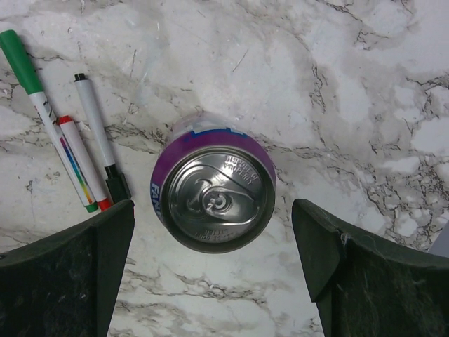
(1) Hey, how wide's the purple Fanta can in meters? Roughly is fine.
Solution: 0.06
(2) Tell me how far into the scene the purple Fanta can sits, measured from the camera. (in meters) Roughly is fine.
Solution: 0.13
